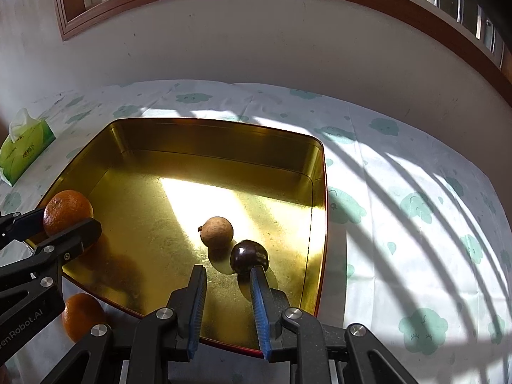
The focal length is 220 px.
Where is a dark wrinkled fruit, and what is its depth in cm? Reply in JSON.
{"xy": [247, 254], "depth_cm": 14.3}
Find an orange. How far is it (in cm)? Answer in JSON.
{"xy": [83, 312], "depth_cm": 11.4}
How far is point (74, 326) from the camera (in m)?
0.108
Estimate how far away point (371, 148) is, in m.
0.248
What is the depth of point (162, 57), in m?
0.475
